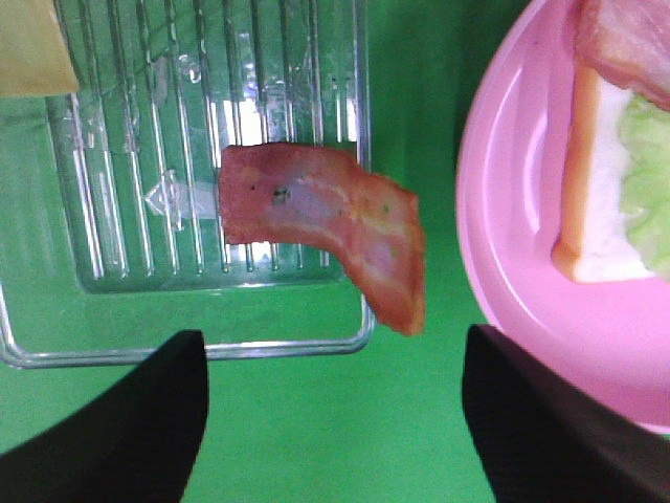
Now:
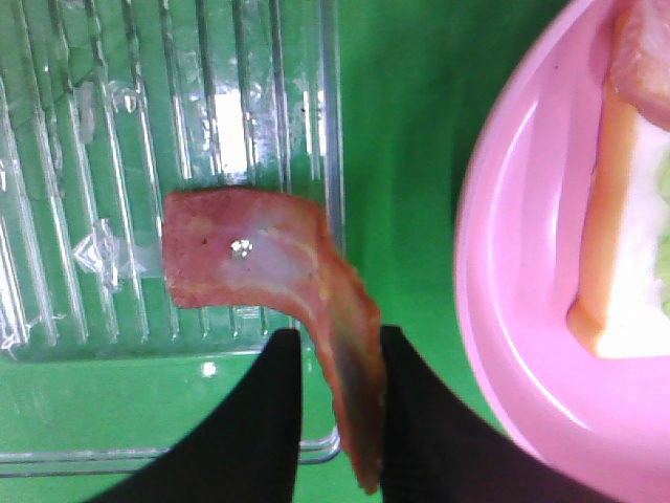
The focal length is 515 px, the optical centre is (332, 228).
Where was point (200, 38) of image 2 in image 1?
[253, 22]
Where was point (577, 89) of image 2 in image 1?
[553, 61]
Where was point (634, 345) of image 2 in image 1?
[605, 270]
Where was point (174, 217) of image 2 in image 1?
[229, 167]
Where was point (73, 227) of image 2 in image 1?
[146, 177]
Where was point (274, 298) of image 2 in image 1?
[308, 235]
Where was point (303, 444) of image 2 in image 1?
[335, 342]
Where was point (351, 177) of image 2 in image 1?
[371, 136]
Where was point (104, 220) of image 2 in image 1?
[171, 171]
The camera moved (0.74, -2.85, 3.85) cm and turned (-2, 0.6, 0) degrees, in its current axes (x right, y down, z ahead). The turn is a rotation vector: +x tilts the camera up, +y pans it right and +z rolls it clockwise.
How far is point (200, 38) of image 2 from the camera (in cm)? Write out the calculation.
Match in image 1: (253, 22)
Lens distortion: small
Without the rotation = (253, 22) rotated by (2, -0.6, 0) degrees = (246, 0)
Shift in x = 246 - 200 = 46 px
Pixels from centre = 246 - 332 = -86 px
Depth = (focal length · move right - pixels from centre · move ahead) / shift = (515 · 0.74 - (-86) · 3.85) / 46 = (381.1 - (-331.1)) / 46 = 712.2 / 46 = 15.5 cm
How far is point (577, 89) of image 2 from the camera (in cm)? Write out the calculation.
Match in image 1: (553, 61)
Lens distortion: small
Without the rotation = (553, 61) rotated by (2, -0.6, 0) degrees = (549, 42)
Shift in y = 42 - 89 = -47 px
Pixels from centre = 42 - 228 = -186 px
Depth = (focal length · move down - pixels from centre · move ahead) / shift = (515 · (-2.85) - (-186) · 3.85) / (-47) = (-1467.75 - (-716.1)) / (-47) = -751.65 / (-47) = 16.0 cm
